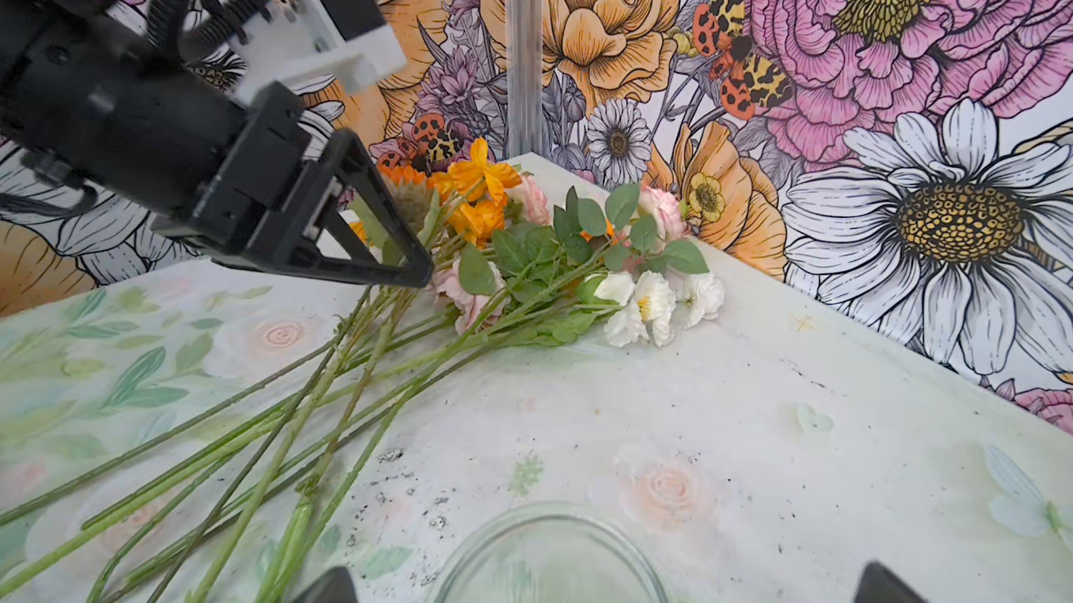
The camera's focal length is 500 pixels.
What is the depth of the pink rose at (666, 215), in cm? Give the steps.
Actual size ≈ 6.4 cm
Edges: (644, 187), (681, 235)
Size in the image = √((681 - 644)² + (235 - 187)²) = 61 px
Distance = focal length · actual size / size in the image = 500 · 6.4 / 61 = 52.5 cm
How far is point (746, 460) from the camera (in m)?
0.414
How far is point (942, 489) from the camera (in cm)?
41.1
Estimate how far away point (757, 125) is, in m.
0.601
